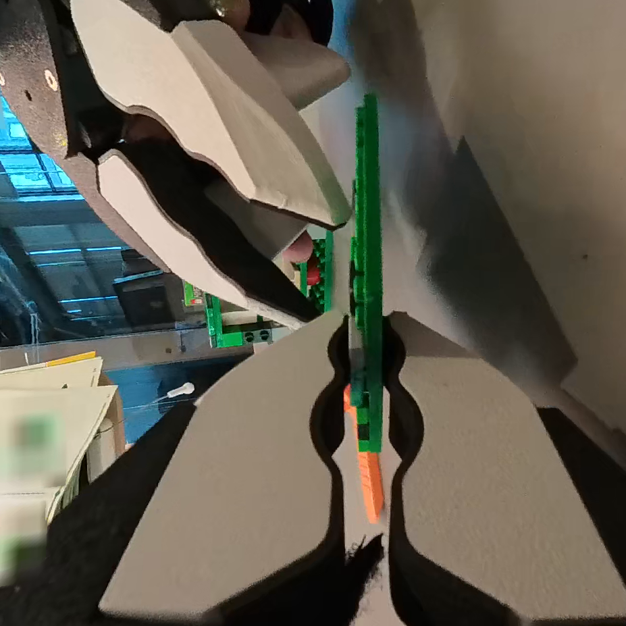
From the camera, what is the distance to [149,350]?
409.3 centimetres

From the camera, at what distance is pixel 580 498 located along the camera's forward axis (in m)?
0.073

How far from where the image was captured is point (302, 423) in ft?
0.298

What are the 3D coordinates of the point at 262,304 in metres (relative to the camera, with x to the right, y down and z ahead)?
(-0.014, -0.001, 0.163)

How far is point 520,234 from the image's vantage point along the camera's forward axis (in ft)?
0.395

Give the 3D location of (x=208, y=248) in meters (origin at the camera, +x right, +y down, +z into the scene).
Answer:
(-0.030, -0.018, 0.170)

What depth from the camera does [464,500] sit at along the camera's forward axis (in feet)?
0.243

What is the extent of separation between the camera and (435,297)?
167 mm

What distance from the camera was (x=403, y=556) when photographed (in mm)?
67

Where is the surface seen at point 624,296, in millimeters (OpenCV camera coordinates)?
(55, -2, 91)

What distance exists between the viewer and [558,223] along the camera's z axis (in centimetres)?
10.7

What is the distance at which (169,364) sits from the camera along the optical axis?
4.037 m
